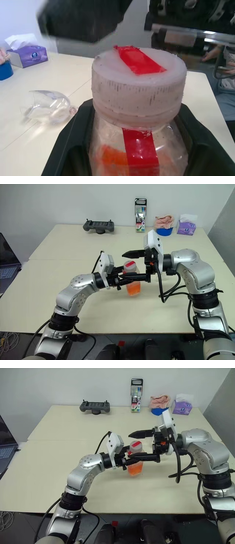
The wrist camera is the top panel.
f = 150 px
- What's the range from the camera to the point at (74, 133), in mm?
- Somewhere near 61 millimetres.
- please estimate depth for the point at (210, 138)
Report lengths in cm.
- Its depth is about 6.1 centimetres.
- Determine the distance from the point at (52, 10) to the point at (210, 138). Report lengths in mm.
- Estimated: 81 millimetres.
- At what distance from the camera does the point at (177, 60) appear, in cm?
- 7.4 centimetres from the camera.
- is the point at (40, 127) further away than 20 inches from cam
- no
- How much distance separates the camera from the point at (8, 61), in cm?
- Around 50.8 centimetres.
